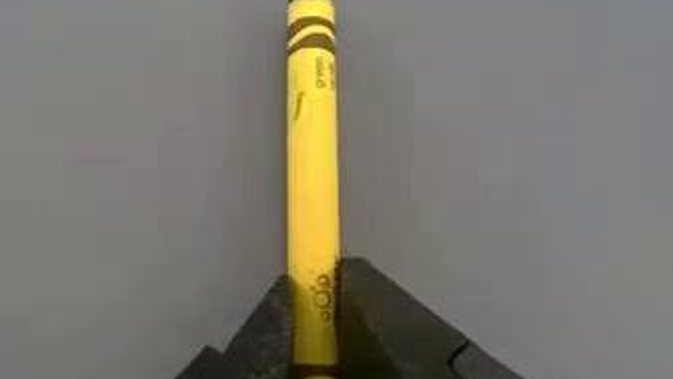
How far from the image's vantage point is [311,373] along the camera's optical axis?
92mm

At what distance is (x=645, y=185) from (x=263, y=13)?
0.080 meters

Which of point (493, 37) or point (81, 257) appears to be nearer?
point (81, 257)

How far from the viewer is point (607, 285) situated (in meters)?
0.125

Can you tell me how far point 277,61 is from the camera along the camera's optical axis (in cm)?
12.6

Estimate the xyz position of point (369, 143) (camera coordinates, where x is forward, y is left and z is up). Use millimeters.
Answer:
(124, -5, 9)

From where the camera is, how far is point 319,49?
115 millimetres

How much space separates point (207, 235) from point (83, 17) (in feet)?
0.167

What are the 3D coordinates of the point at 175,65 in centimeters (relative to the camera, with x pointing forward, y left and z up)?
(12.2, 3.1, 2.4)

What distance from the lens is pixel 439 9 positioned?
136 millimetres

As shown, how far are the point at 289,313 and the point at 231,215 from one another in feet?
0.115

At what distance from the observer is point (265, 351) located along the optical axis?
7.3cm

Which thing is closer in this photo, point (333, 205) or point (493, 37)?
point (333, 205)

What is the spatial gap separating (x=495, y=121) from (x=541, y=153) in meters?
0.010

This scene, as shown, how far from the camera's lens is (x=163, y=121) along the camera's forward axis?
4.65 inches

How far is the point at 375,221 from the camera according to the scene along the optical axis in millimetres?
120

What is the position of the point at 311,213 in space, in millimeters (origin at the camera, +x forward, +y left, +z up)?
(105, 5, -4)

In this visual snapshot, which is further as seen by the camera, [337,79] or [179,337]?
[337,79]

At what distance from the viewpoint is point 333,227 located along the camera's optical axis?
106 mm

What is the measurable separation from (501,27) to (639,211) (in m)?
0.044

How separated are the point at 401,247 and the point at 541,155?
0.033 metres
